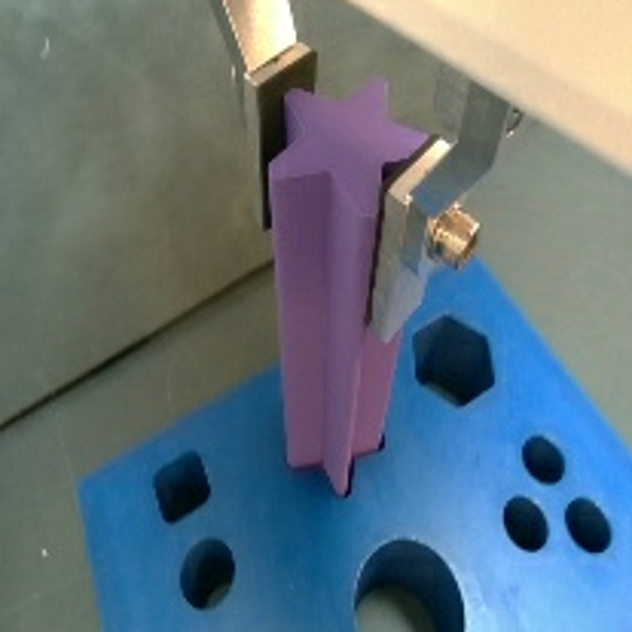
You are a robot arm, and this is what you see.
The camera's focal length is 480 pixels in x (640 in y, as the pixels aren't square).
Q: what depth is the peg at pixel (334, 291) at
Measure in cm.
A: 14.5 centimetres or so.
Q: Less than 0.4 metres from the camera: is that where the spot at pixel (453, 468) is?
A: yes
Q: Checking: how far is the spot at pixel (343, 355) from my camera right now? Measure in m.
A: Roughly 0.155 metres from the viewpoint.
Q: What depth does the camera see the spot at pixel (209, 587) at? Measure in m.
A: It's 0.220 metres away.
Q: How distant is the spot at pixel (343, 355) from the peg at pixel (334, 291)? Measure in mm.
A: 18 millimetres or so.
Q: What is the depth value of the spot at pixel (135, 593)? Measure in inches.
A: Around 7.6 inches.
